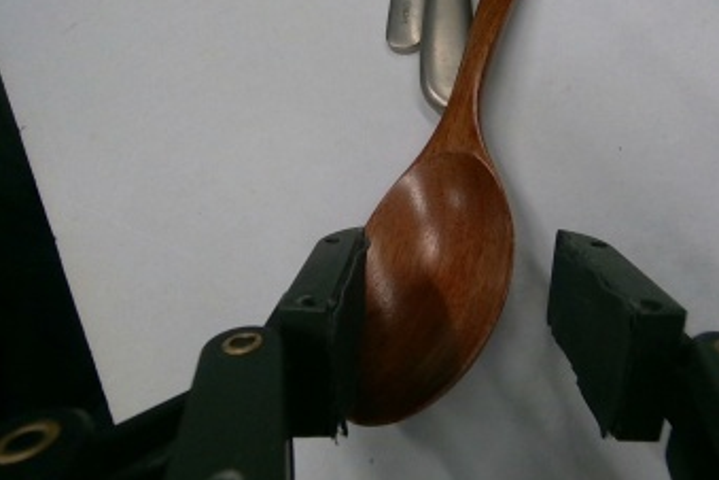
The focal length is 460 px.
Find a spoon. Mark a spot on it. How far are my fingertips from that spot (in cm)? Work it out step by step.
Where the fingertips would meet: at (449, 256), depth ~ 11.2 cm
Spoon: at (440, 224), depth ~ 8.9 cm
Forward = object depth - fingertip depth = 8.9 - 11.2 = -2.3 cm
Right of the fingertips ~ -0.4 cm
Down from the fingertips ~ -0.8 cm
Distance = sqrt(forward**2 + right**2 + down**2) = sqrt((-2.3)**2 + (-0.4)**2 + (-0.8)**2) = 2.5 cm
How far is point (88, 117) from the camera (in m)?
0.158
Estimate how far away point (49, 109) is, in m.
0.162
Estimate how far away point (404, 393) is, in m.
0.079
